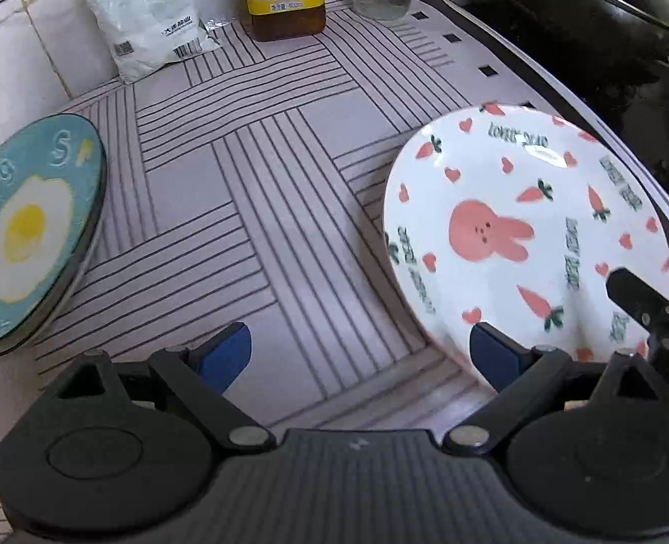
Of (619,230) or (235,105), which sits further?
(235,105)

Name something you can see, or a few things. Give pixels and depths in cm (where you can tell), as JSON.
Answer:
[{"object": "bunny plate", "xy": [529, 236], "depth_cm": 21.2}, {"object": "teal fried-egg plate", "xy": [25, 236]}]

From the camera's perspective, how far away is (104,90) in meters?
0.31

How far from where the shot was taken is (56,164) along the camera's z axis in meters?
0.24

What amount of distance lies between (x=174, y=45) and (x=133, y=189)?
15.0 cm

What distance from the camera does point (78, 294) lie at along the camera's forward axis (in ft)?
0.70

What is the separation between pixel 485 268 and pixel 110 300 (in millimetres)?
232

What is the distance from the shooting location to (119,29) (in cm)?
24.1

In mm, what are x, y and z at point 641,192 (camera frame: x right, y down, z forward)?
(210, -50, 192)

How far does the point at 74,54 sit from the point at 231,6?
179mm

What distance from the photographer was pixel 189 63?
0.31 m

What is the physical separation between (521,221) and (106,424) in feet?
0.77

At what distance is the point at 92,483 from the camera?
46mm

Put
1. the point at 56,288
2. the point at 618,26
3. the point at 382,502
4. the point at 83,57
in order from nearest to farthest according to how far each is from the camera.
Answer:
1. the point at 382,502
2. the point at 56,288
3. the point at 618,26
4. the point at 83,57

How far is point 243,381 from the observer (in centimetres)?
19.2

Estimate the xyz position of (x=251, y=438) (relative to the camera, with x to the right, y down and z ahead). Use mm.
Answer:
(-16, 31, 64)

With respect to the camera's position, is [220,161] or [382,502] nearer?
[382,502]

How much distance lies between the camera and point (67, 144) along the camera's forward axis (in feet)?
0.78
